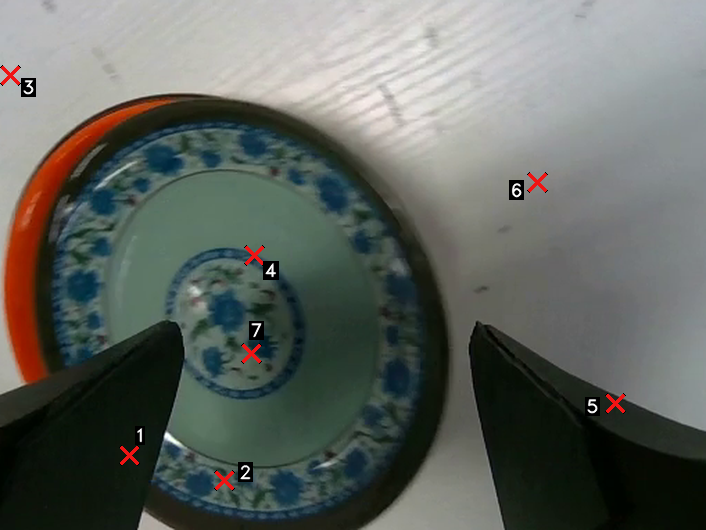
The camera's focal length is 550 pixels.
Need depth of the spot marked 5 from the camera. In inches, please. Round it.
4
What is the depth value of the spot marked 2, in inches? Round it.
8
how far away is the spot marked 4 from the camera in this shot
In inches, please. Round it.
7
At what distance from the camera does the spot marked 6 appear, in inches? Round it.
7
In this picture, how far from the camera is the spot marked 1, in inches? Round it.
4
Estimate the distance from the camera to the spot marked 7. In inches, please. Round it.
7
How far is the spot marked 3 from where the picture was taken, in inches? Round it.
8
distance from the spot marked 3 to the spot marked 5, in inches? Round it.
9
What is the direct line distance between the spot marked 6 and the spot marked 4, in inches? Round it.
4
